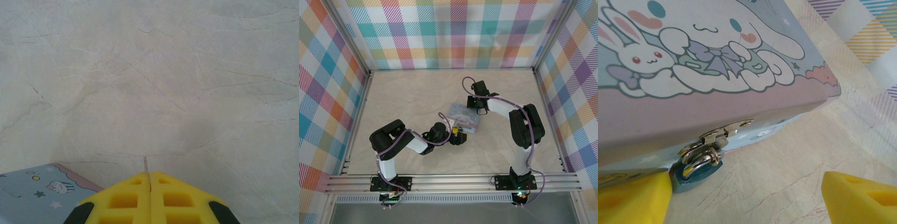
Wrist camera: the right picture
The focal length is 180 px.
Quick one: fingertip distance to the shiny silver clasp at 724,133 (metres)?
roughly 0.037 m
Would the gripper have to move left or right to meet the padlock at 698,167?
Left, judging by the image.
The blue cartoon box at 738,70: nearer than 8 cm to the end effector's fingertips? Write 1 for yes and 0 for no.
1
